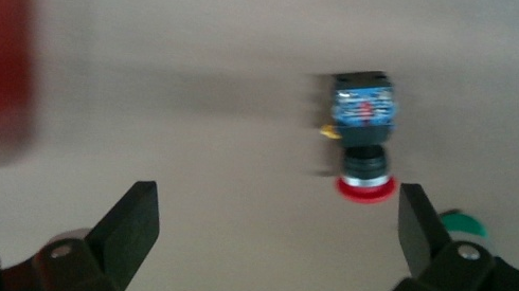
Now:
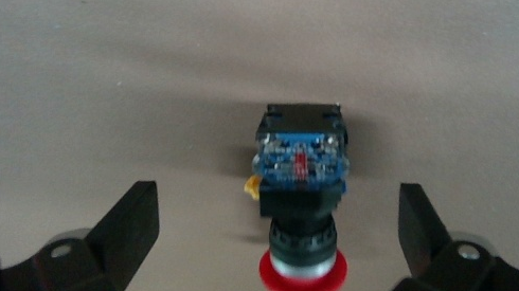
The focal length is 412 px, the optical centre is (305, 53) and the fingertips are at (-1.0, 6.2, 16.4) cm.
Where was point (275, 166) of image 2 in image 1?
[347, 111]
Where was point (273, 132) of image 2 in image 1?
[344, 89]
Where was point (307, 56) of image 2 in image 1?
[359, 38]
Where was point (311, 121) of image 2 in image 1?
[369, 81]
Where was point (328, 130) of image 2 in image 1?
[382, 85]
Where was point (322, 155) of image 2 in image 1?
[379, 101]
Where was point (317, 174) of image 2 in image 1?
[376, 114]
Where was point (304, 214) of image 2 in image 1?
[368, 143]
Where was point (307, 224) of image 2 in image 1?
[370, 150]
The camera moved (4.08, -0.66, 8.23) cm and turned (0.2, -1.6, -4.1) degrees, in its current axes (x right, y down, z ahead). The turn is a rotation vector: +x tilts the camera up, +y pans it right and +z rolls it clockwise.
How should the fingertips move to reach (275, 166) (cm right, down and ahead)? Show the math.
Same point in image 1: (347, 111)
Lens distortion: small
With the camera's turn undone = (347, 111) rotated by (-0.2, 1.6, 4.1) degrees = (354, 116)
Disparity in x = 354 - 275 = 79 px
Pixels from centre = 354 - 305 = 49 px
Depth = (focal length * move right - pixels from centre * move ahead) / disparity = (412 * 4.08 - 49 * 8.23) / 79 = (1680.96 - 403.27) / 79 = 1277.69 / 79 = 16.2 cm
Right of the camera = (x - centre x) * depth / focal length = (275 - 305) * 16.2 / 412 = -1.2 cm
Down from the camera = (y - centre y) * depth / focal length = (166 - 53) * 16.2 / 412 = 4.4 cm
From the fingertips = (right, down, depth) - fingertips = (-1.2, 4.4, 16.2) - (-1.0, 6.2, 16.4) = (-0.2, -1.8, -0.2) cm
Would closing now pinch that exact spot? maybe
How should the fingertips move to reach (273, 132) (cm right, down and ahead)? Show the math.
Same point in image 1: (344, 89)
Lens distortion: small
With the camera's turn undone = (344, 89) rotated by (-0.2, 1.6, 4.1) degrees = (353, 94)
Disparity in x = 353 - 273 = 80 px
Pixels from centre = 353 - 305 = 48 px
Depth = (focal length * move right - pixels from centre * move ahead) / disparity = (412 * 4.08 - 48 * 8.23) / 80 = (1680.96 - 395.04) / 80 = 1285.92 / 80 = 16.1 cm
Right of the camera = (x - centre x) * depth / focal length = (273 - 305) * 16.1 / 412 = -1.3 cm
Down from the camera = (y - centre y) * depth / focal length = (132 - 53) * 16.1 / 412 = 3.1 cm
From the fingertips = (right, down, depth) - fingertips = (-1.3, 3.1, 16.1) - (-1.0, 6.2, 16.4) = (-0.3, -3.1, -0.3) cm
Would closing now pinch that exact spot? no
